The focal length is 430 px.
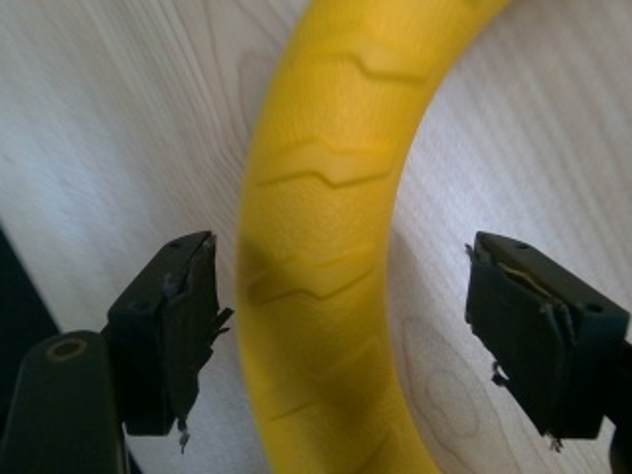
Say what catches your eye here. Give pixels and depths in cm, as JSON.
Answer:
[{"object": "pale wooden table", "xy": [579, 127], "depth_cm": 13.7}]

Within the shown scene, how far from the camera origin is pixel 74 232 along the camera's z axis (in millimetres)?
141

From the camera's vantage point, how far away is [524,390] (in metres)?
0.080

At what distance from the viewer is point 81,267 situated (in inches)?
5.59

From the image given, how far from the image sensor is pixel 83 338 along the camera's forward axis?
0.067m

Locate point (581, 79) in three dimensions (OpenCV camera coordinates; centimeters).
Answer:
(8.4, -5.0, 13.6)

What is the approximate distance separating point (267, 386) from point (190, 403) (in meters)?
0.029

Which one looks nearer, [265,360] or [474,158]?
[265,360]

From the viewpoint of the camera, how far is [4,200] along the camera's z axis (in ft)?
0.461

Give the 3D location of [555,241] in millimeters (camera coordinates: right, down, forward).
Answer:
(77, 2, 140)

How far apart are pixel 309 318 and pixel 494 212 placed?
0.250 feet

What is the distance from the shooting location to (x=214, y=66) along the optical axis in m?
0.137

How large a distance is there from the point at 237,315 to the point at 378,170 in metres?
0.045

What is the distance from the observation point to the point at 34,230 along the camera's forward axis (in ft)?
0.463

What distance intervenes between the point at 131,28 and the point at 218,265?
0.082m

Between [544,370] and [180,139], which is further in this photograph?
[180,139]

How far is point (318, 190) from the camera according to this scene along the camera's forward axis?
0.097 meters
